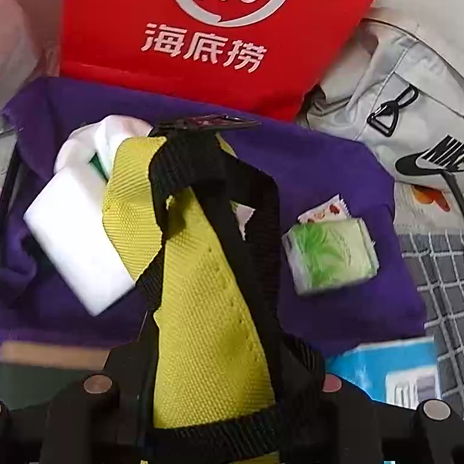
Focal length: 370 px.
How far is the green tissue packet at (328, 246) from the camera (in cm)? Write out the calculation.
True size ≈ 5.5 cm
Opposite edges: (323, 221), (338, 287)
Size in the image = √((338 − 323)² + (287 − 221)²) = 68 px
Depth = focal length × true size ÷ size in the image = 370 × 5.5 ÷ 68 = 29.9 cm
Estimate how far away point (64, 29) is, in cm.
23.7
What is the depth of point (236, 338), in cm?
7.9
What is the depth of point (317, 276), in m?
0.278
